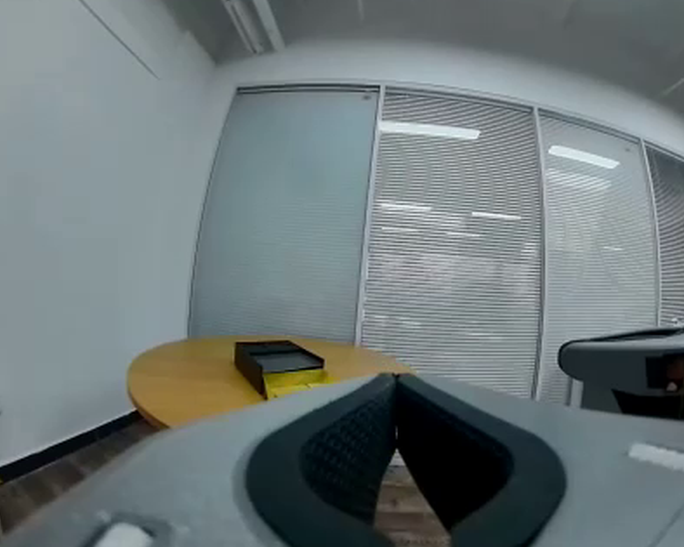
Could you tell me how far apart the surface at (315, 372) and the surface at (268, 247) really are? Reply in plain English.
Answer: About 89.4 cm.
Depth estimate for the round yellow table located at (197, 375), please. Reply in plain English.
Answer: Looks like 70.6 cm.
